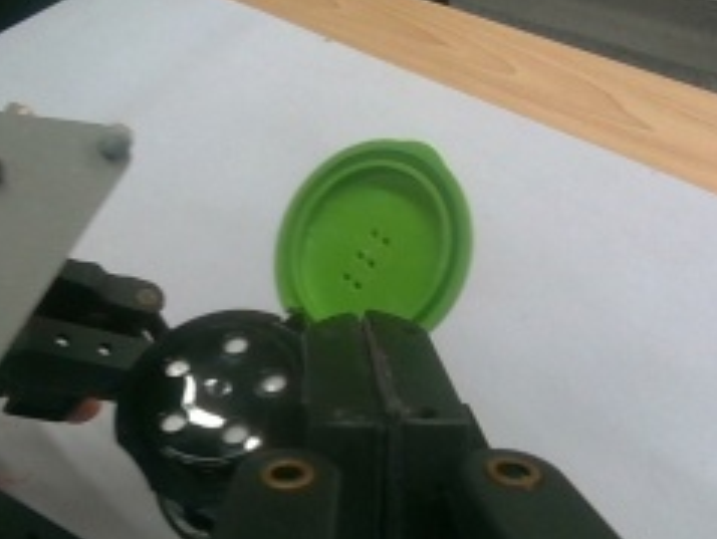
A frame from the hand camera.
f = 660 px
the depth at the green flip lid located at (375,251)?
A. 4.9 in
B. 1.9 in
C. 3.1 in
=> A. 4.9 in
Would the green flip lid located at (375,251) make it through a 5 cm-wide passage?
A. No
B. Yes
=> B. Yes
